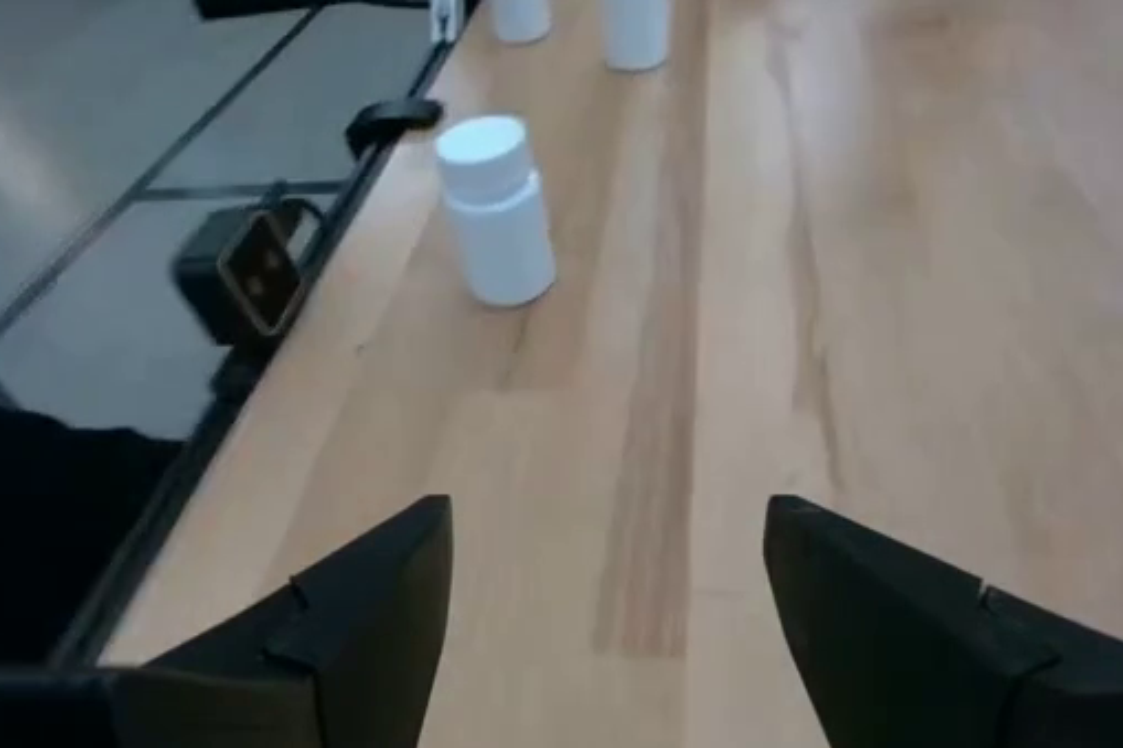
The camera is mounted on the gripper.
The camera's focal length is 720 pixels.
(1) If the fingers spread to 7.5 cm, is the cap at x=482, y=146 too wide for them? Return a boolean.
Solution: false
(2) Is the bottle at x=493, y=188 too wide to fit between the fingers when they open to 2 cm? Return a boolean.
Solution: true
